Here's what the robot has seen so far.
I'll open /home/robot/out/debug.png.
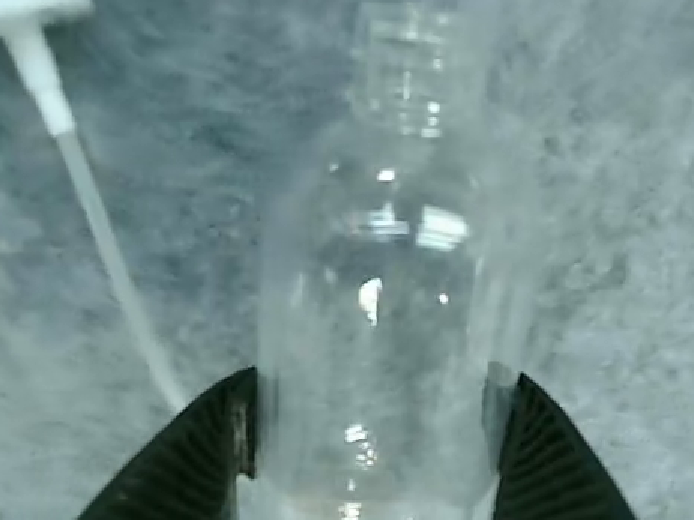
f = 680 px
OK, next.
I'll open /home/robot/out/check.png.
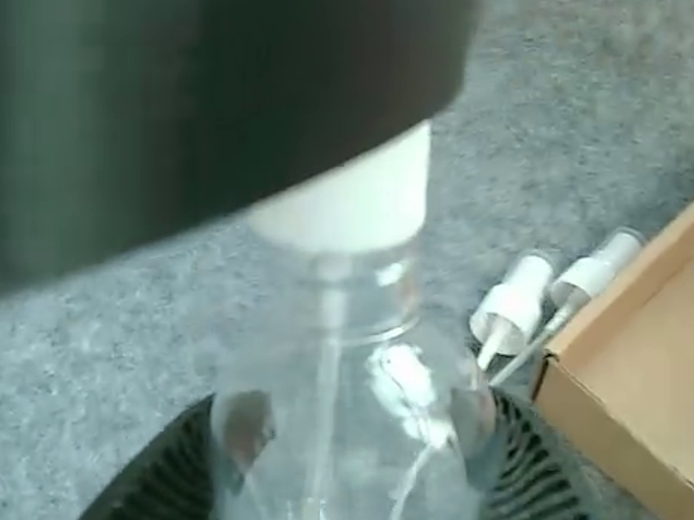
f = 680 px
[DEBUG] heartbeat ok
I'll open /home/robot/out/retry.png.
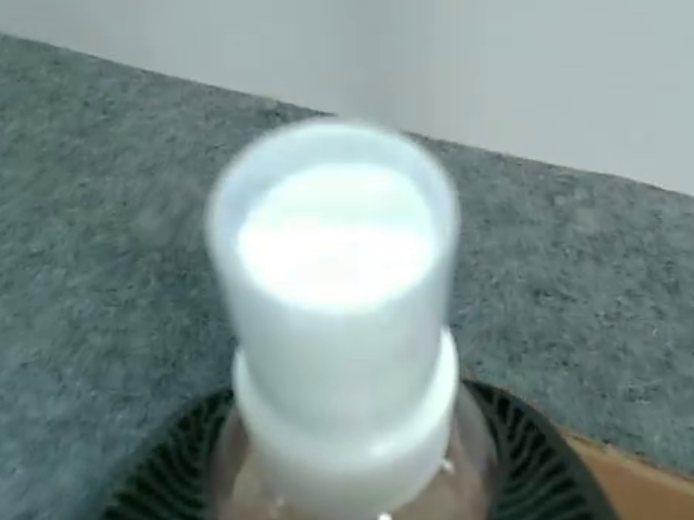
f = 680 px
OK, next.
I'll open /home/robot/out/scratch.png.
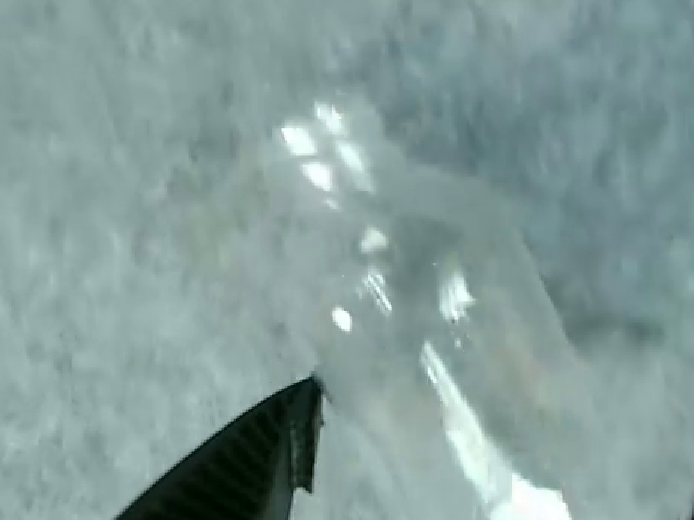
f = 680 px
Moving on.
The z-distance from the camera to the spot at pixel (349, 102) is 5.0 inches.
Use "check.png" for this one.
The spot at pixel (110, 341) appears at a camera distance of 11.1 inches.
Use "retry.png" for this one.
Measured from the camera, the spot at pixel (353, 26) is 11.1 inches away.
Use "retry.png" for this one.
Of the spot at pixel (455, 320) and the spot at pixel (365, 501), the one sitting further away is the spot at pixel (455, 320).
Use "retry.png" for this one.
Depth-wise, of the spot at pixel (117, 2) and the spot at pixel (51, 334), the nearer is the spot at pixel (51, 334).
